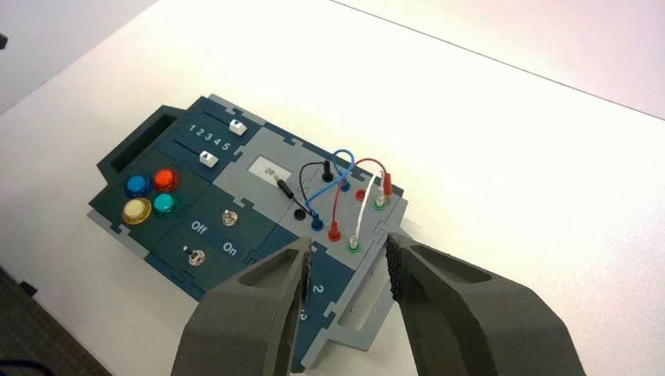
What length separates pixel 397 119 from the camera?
537 mm

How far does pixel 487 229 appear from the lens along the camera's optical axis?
442 millimetres

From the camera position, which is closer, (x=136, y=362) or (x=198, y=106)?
(x=136, y=362)

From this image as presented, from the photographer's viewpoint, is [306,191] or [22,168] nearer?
[306,191]

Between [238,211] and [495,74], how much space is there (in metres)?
0.492

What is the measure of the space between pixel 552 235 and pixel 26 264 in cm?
70.3

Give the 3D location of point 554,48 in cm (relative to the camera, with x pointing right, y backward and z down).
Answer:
(37.2, -55.2, -23.0)

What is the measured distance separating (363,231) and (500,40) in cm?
46.5

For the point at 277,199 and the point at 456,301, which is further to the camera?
the point at 277,199

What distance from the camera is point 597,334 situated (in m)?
0.375

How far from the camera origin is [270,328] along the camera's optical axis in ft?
0.230

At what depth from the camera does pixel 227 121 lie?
439 millimetres

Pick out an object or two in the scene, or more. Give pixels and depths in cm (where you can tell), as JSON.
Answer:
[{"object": "wires", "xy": [346, 184]}, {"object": "red button", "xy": [164, 178], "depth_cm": 39.2}]

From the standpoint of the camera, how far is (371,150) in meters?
0.511

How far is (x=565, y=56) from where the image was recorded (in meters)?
0.548

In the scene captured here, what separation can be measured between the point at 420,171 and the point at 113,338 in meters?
0.453

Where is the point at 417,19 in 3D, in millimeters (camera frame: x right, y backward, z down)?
(167, -641, -322)

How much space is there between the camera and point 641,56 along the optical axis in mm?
503
